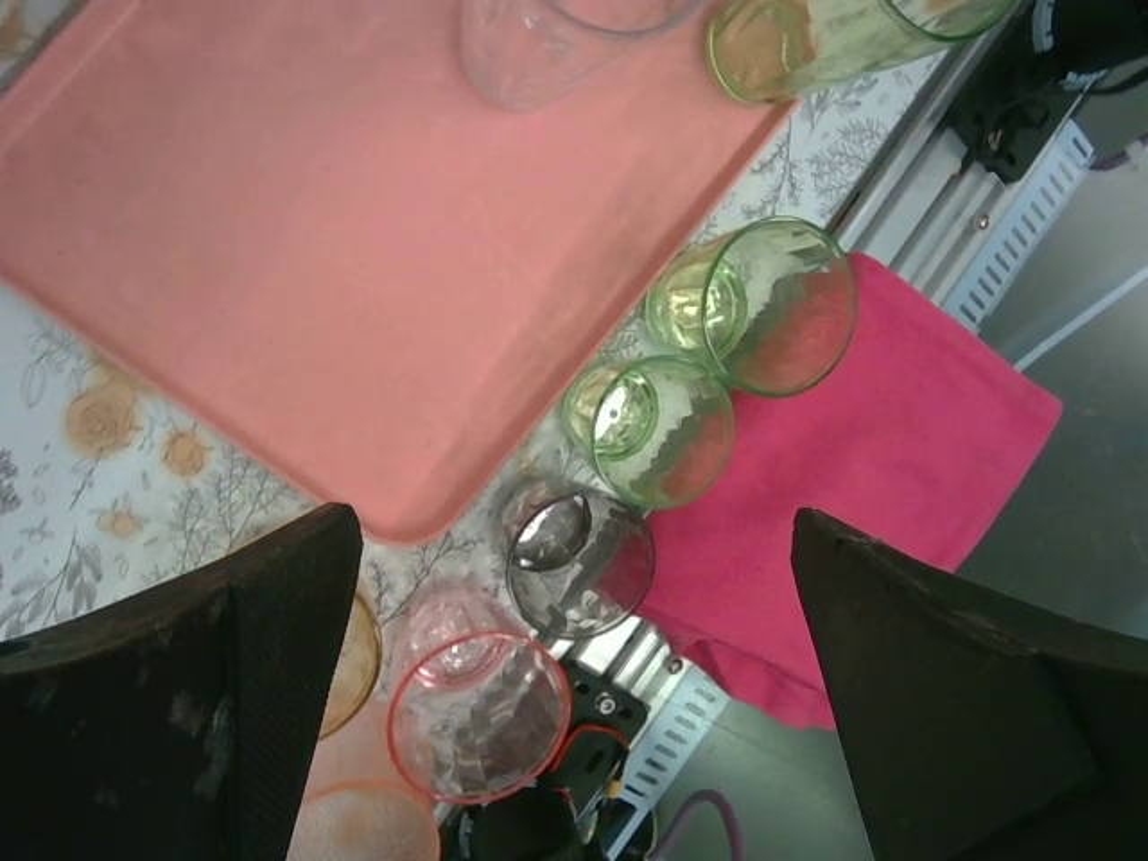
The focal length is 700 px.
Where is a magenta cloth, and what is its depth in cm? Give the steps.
Position in the image: (919, 438)
Endpoints: (700, 665), (966, 333)
Size in pixels = √((966 − 700)² + (665 − 333)²) = 425 px
Real size ≈ 25.3 cm
Distance = focal length × real size ÷ size in pixels = 700 × 25.3 ÷ 425 = 41.7 cm
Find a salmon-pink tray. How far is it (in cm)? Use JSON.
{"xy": [368, 264], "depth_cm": 35.1}
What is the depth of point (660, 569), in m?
0.39
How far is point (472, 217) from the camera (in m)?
0.36
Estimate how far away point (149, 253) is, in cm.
32.2
